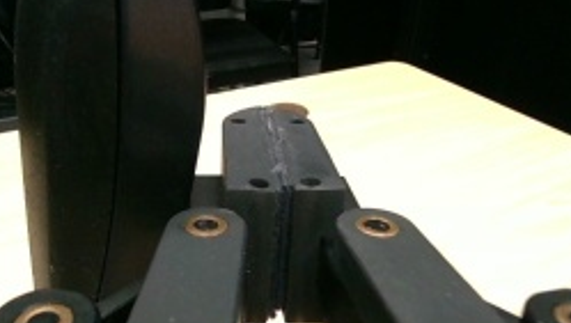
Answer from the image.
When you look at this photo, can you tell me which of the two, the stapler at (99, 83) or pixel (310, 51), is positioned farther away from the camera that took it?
It would be pixel (310, 51).
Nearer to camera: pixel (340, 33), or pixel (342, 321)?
Pixel (342, 321) is nearer.
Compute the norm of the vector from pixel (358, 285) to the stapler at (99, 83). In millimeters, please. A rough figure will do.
My estimate is 53 millimeters.
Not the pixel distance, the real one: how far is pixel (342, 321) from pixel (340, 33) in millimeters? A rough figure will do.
I'd say 1619 millimeters.
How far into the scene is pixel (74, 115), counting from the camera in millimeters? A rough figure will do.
85 millimeters, roughly.
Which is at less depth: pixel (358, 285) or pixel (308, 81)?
Pixel (358, 285) is closer.
